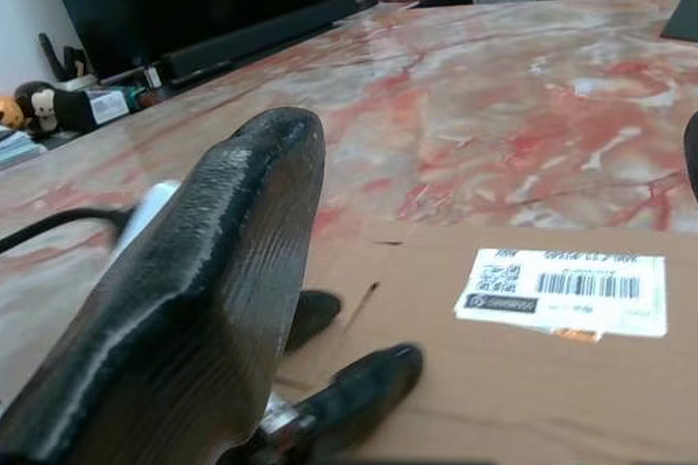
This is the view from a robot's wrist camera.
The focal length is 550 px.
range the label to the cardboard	7 centimetres
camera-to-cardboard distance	22 centimetres
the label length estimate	10 centimetres
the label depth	28 centimetres
